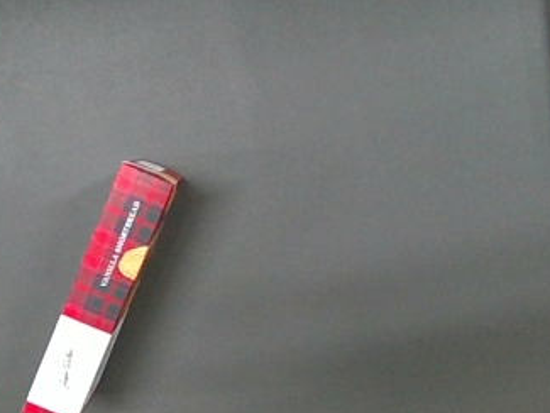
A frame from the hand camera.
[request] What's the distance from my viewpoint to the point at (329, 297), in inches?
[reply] About 22.8 in.
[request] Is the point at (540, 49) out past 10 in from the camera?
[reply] yes
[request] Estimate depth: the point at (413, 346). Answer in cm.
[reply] Somewhere near 58.9 cm.
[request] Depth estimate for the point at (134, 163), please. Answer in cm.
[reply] Its depth is about 48.8 cm.
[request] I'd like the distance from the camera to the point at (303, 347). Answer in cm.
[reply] It's 58.0 cm away.
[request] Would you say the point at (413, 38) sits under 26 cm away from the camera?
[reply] no
